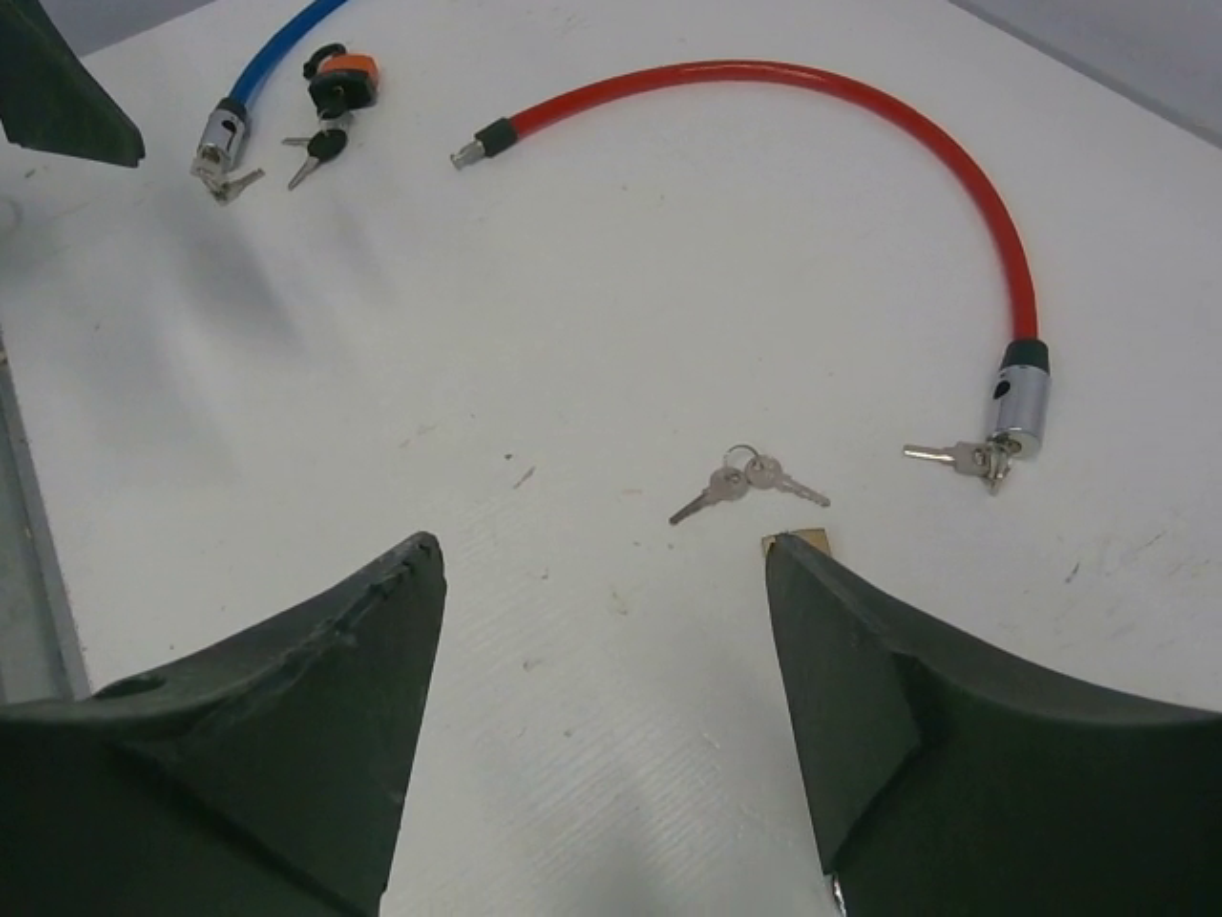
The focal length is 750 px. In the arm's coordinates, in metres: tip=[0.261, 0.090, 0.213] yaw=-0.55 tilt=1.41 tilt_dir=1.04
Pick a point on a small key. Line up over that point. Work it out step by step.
Small key: at (728, 482)
Where the gripper would land: (658, 737)
Gap right in the image ≈ 0.038 m
Gap up in the image ≈ 0.121 m
Image right, in the arm's axes = (cos(yaw), sin(yaw)) = (cos(-0.55), sin(-0.55)) = (0.853, -0.523)
Image up, in the arm's axes = (-sin(yaw), cos(yaw)) = (0.523, 0.853)
Move = gap right × image right + gap up × image up = 0.038 × (0.853, -0.523) + 0.121 × (0.523, 0.853) = (0.096, 0.083) m
Goal = tip + move = (0.261, 0.090) + (0.096, 0.083) = (0.357, 0.173) m
Distance to move = √(0.096² + 0.083²) = 0.127 m
Lined up before moving (within 0.02 m)? 0.127 ≥ 0.02, so no
